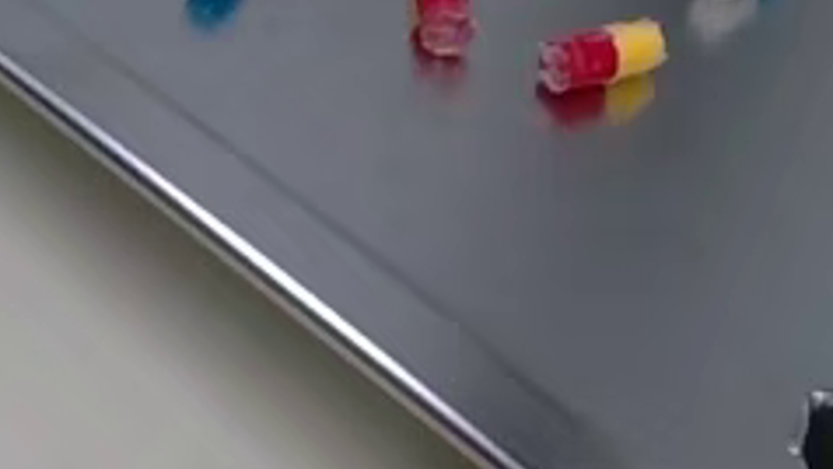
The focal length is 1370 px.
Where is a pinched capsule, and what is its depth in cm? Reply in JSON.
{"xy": [603, 57], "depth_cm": 19.6}
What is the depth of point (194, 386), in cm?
16.6
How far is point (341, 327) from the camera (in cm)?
14.2
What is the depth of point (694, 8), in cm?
21.7
